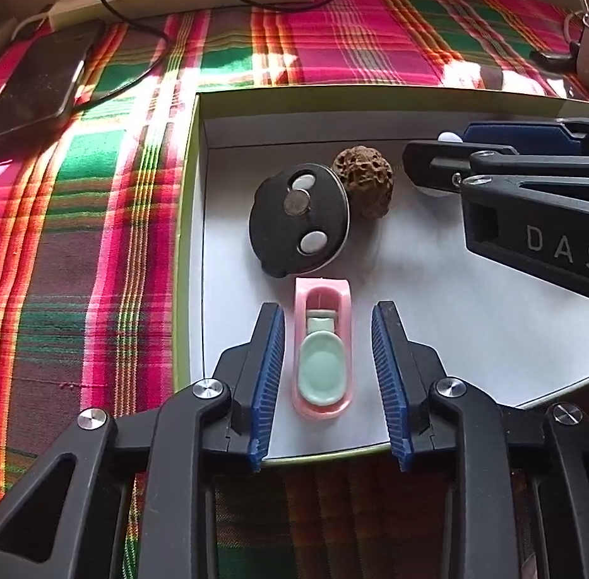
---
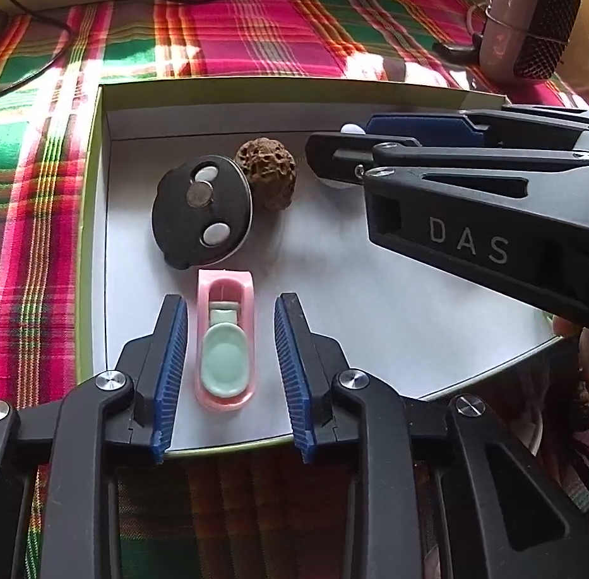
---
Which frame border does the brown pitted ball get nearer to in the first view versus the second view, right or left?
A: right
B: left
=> A
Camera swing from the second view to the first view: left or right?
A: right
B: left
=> B
